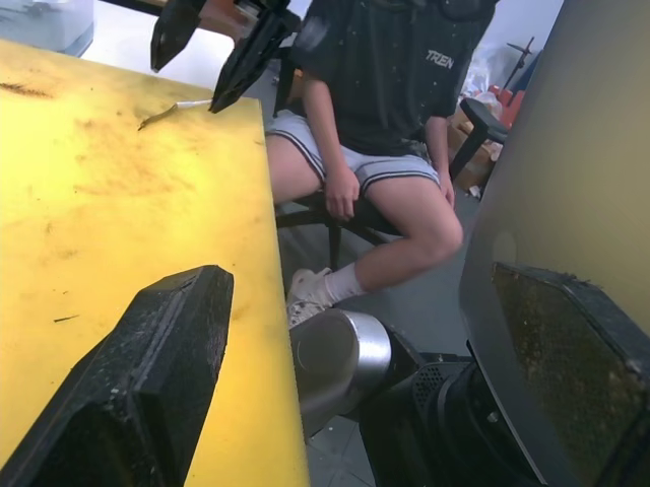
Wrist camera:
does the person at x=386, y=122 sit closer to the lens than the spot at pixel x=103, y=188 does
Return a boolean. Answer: false
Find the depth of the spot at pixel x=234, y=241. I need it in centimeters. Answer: ~21.3 centimeters
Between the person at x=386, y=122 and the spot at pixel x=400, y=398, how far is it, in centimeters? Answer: ~75.7 centimeters
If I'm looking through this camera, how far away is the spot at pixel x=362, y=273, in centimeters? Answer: ~98.8 centimeters
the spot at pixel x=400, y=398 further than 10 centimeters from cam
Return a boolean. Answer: true
